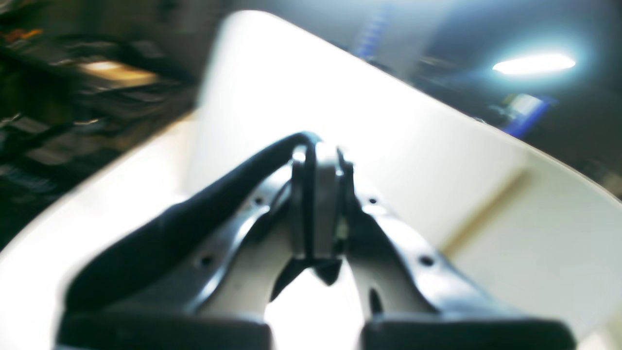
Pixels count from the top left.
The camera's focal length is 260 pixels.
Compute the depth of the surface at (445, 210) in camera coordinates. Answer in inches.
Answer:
27.7
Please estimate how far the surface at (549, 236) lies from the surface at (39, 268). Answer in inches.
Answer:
39.8
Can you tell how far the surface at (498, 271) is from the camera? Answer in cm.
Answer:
68.6
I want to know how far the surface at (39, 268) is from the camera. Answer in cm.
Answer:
43.2
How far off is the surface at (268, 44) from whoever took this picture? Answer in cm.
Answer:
54.1
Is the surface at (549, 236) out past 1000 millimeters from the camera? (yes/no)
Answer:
No
